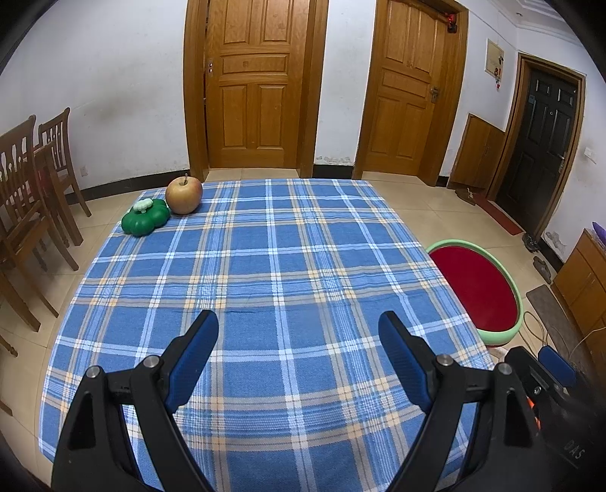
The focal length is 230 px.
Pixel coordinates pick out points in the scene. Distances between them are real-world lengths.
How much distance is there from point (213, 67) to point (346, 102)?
3.598 feet

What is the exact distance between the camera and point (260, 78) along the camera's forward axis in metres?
1.441

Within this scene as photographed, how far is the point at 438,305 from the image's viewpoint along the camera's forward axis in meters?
0.259

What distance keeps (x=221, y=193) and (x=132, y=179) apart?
1.716 metres

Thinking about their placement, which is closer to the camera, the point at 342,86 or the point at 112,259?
the point at 112,259

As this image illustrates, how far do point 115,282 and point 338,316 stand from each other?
298mm

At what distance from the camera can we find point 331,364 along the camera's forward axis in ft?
0.658

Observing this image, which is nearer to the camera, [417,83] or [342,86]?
[342,86]

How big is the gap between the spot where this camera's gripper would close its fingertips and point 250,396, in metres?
0.109

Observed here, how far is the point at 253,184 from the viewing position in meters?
0.476

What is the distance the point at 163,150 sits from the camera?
1.448m

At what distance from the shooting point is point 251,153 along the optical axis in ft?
6.089

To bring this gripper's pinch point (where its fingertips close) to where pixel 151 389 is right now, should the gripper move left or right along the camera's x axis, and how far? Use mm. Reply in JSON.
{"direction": "left", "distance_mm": 47}

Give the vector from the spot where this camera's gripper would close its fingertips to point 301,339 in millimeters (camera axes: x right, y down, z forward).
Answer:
(1, 54, 90)

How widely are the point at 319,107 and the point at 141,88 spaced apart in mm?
1342

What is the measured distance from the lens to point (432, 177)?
79.78 inches

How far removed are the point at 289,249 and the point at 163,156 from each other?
173.2cm

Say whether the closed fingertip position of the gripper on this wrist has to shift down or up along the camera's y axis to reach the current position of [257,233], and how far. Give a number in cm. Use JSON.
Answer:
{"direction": "up", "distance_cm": 6.0}

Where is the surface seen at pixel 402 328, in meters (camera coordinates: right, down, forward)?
(0.045, 0.035, 0.092)

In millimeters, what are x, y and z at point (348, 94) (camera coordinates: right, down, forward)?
(354, -1152, 1420)

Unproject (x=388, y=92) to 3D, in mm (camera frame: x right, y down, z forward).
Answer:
(771, -1384, 1592)

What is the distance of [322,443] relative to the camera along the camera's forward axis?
0.141 meters

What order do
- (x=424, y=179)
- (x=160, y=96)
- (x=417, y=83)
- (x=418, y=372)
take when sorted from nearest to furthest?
(x=418, y=372)
(x=160, y=96)
(x=417, y=83)
(x=424, y=179)

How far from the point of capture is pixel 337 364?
20.1 centimetres

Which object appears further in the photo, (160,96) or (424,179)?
(424,179)

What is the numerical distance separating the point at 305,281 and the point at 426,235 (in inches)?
53.92

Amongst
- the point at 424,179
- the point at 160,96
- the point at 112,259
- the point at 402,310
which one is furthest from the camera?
the point at 424,179
